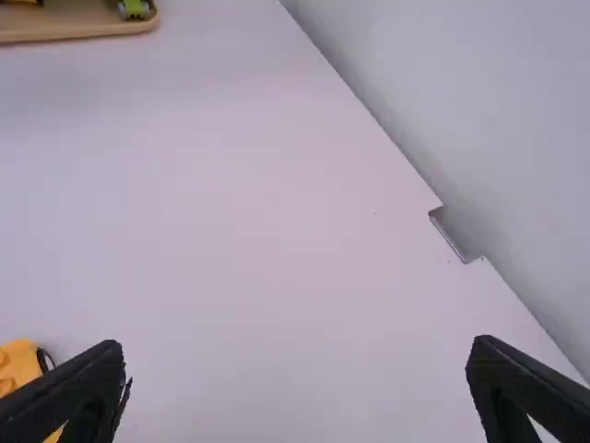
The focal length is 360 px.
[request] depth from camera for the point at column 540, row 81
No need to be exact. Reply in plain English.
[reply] The camera is 30 cm from the point at column 540, row 81.
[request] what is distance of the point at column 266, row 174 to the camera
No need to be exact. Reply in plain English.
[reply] Roughly 35 cm.
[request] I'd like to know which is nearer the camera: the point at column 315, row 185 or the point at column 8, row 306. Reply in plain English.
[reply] It looks like the point at column 8, row 306 is nearer.
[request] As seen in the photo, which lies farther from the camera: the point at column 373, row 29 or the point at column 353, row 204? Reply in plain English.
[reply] It would be the point at column 373, row 29.
